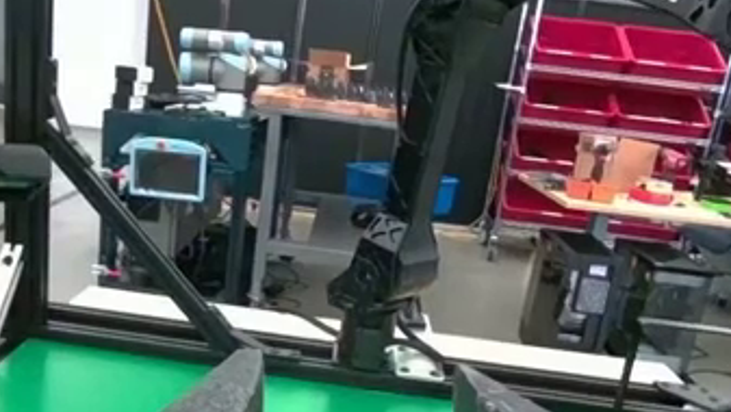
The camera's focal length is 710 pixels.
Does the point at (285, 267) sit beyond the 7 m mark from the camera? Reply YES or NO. NO
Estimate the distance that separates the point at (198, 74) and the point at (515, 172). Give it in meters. 1.60
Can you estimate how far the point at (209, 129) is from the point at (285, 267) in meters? 0.77
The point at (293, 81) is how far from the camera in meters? 3.14
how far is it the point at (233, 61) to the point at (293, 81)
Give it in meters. 0.65
